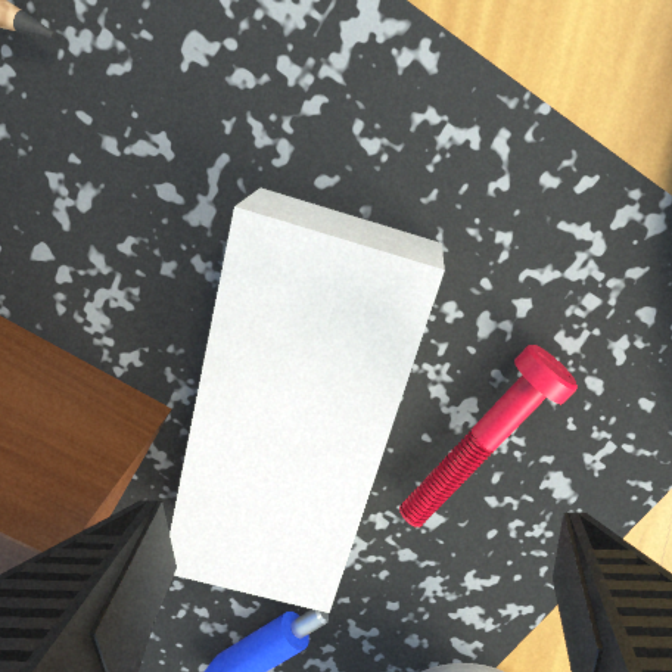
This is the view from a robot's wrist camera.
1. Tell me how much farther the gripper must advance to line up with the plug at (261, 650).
0.030 m from the fingertips.
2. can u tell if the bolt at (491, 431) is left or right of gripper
The bolt at (491, 431)? right.
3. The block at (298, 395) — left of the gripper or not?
Yes.
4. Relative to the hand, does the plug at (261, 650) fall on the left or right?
Left, as far as I can tell.
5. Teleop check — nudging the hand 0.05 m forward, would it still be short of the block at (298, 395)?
No.
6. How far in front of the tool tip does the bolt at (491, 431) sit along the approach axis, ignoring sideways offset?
Still 0.038 m.
